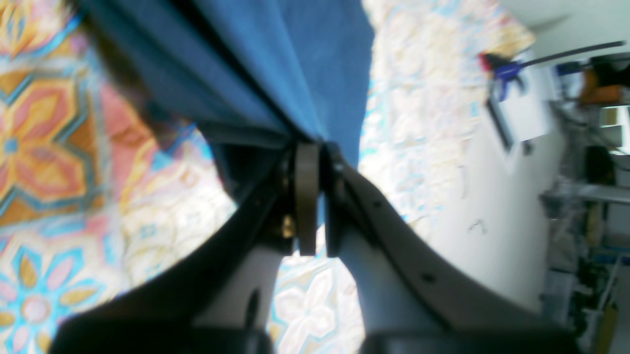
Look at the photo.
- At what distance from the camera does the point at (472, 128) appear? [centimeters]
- Estimated at 45.9 centimeters.
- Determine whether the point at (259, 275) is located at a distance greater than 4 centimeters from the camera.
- yes
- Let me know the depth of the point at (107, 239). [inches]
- Approximately 6.6 inches.
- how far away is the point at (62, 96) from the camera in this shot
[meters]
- The camera is 0.153 meters from the point at (62, 96).
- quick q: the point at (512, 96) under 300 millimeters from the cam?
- no
